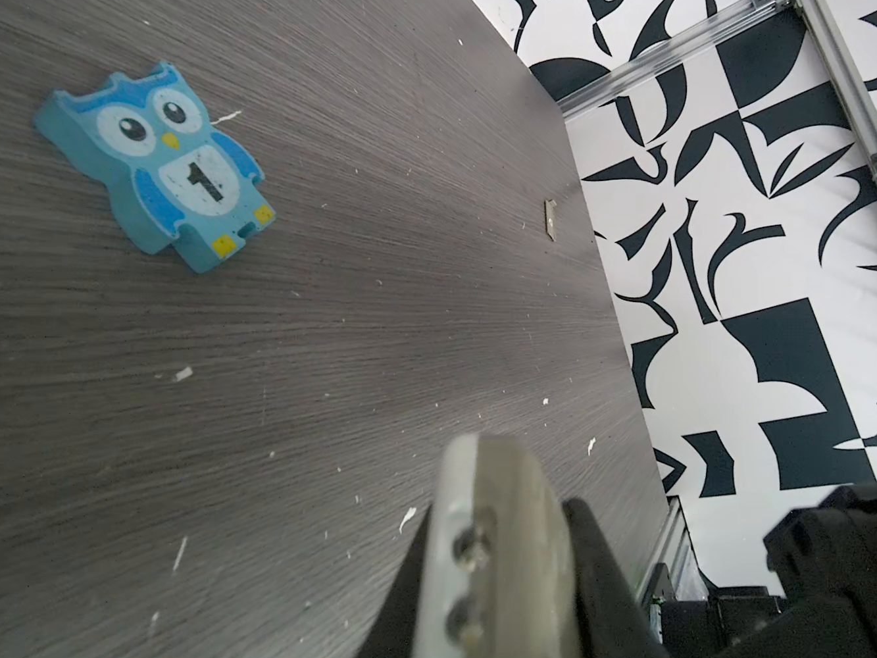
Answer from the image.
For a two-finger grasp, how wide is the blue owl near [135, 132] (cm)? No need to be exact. Maybe 5 centimeters.
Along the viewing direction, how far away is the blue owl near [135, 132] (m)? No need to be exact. 0.16 meters, roughly.
